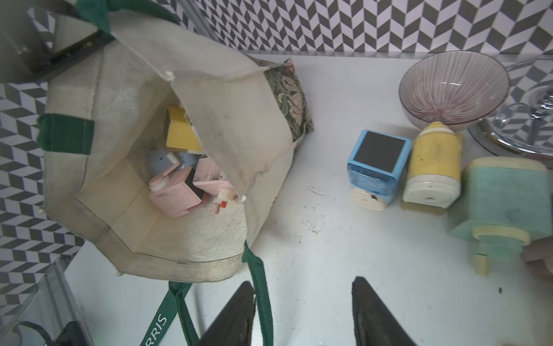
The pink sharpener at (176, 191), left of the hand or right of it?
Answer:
left
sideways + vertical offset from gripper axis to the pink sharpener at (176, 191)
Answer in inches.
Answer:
left: 7.6in / down: 3.6in
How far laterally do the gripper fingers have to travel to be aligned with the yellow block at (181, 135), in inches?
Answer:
left: 7.2in
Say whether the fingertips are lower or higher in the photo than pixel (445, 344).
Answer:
higher
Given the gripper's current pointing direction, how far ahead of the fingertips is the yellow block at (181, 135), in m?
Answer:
0.270m
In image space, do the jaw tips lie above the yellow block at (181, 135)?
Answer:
no
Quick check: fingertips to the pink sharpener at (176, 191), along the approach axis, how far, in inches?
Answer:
9.3in
